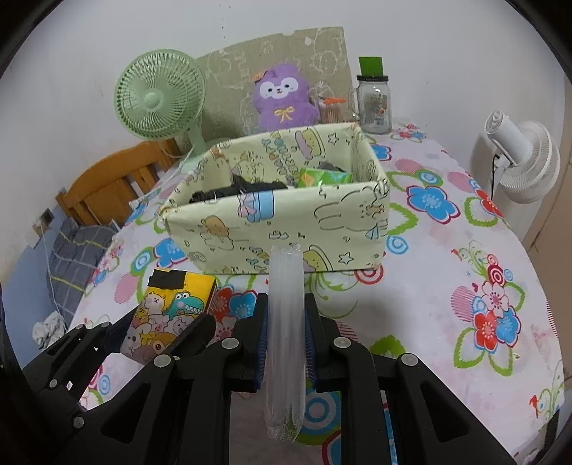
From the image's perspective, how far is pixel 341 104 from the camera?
419 mm

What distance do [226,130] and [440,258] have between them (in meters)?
0.624

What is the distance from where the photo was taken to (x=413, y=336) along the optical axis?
148mm

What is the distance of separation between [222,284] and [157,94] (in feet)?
1.270

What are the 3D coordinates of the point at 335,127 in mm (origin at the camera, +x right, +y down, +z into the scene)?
(62, -144, 236)

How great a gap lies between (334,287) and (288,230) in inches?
2.92

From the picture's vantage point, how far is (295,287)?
4.33 inches

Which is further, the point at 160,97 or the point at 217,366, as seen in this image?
the point at 160,97

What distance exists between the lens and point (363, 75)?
0.340 m

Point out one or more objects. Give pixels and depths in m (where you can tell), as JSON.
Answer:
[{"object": "green pack", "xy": [323, 176], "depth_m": 0.200}, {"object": "long clear plastic packet", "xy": [284, 279]}, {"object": "box", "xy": [279, 229], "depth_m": 0.167}, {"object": "white fan", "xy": [518, 157]}]

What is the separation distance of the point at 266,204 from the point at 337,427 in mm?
172

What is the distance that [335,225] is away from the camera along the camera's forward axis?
161 mm

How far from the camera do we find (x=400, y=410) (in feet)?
0.166

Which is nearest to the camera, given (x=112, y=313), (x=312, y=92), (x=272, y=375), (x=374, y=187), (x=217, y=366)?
(x=217, y=366)

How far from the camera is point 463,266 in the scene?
0.173 m

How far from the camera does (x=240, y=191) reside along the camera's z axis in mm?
214

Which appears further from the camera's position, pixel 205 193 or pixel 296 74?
pixel 296 74

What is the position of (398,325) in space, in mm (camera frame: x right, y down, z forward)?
(95, 68, 159)
